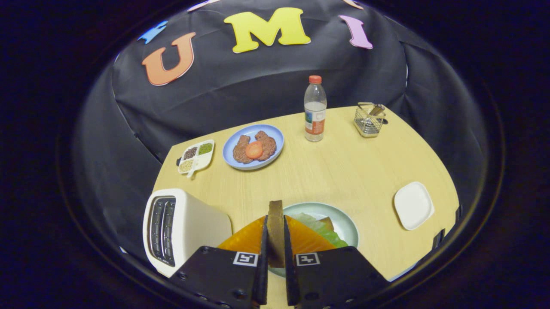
- I'm trying to figure out if the surface at [178, 228] or the surface at [296, 169] is closer to the camera. Which? Tell me briefly.
- The surface at [178, 228] sits closer.
- Would you say the surface at [349, 156] or the surface at [352, 204] is farther from the camera? Tell me briefly.
- Probably the surface at [349, 156].
- Depth reading at the surface at [230, 196]? [mm] No need to be exact. Tell me briefly.
- Maybe 340 mm.
- how far away is the surface at [304, 62] from the camera in this shot
[mm] No need to be exact. Tell me briefly.
- Looks like 493 mm.
- How far apart are the surface at [296, 169] and the surface at [230, 196] in real space, point to point? [mm] No need to be exact. Tell me briefly.
- I'd say 198 mm.
- Estimate the distance that separates the surface at [304, 62] and the surface at [178, 228]. [mm] No need to be exact. Tell me briefly.
- I get 766 mm.
- If I drew a straight line from the surface at [352, 204] to the surface at [349, 156], how long would it be? [mm] No need to be exact. Tell me briefly.
- ~176 mm
